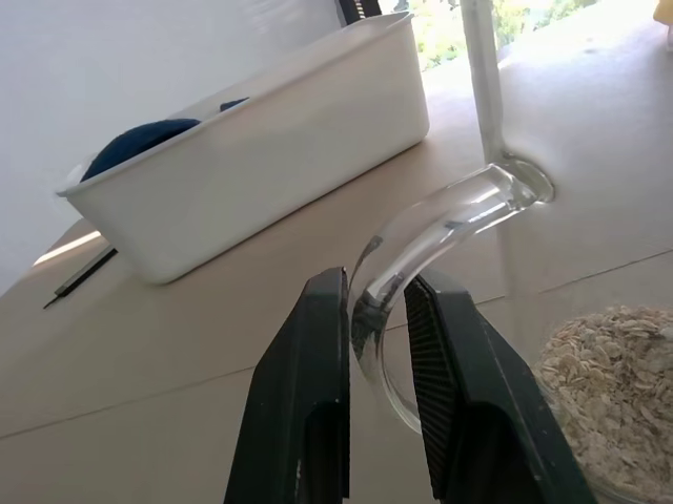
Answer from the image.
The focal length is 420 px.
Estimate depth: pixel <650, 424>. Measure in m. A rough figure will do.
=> Pixel <650, 424> sits about 0.11 metres away.
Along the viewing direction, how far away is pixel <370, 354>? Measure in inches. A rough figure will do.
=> Looks like 3 inches.
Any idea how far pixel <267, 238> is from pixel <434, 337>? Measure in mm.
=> Roughly 261 millimetres in a straight line.
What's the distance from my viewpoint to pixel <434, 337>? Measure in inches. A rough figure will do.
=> About 3 inches from the camera.
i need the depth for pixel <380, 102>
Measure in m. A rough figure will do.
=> 0.30 metres from the camera.
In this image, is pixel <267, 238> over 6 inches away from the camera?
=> yes
